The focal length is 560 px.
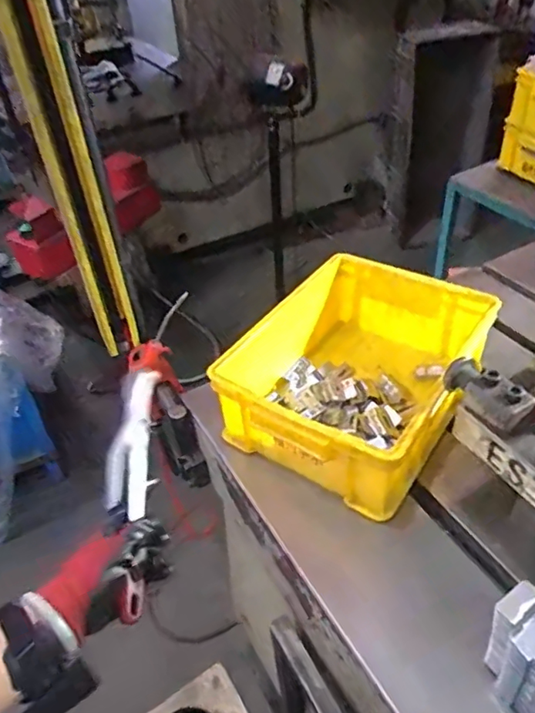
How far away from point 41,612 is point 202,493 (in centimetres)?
111.5

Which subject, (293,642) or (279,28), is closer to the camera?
(293,642)

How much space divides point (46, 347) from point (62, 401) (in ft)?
0.73

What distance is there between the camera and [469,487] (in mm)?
702

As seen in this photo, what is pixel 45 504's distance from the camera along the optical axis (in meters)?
1.89

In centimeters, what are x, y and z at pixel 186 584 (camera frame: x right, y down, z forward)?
(-23.5, 65.8, 160.8)

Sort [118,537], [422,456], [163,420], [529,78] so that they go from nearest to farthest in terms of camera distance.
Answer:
[118,537] < [422,456] < [163,420] < [529,78]

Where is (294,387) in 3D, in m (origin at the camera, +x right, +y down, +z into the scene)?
(0.040, 0.045, 0.809)

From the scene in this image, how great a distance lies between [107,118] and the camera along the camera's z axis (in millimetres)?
2482

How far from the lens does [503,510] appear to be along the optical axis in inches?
26.31

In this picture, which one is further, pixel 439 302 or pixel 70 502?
pixel 70 502

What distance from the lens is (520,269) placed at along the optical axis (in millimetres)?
1102

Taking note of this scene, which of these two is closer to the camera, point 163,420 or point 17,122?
point 163,420

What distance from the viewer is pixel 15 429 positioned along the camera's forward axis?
1.76 metres

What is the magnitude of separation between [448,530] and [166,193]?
1946mm

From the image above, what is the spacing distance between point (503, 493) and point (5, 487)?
1624mm

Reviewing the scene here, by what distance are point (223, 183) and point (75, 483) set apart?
1.60 meters

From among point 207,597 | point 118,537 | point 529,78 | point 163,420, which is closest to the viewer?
point 118,537

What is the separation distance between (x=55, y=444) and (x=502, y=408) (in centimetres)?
167.5

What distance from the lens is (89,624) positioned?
1.658 feet

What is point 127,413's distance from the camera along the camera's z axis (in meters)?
0.62

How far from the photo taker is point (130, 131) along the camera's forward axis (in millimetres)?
2402

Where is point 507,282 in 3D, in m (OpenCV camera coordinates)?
(0.433, -0.134, 1.004)
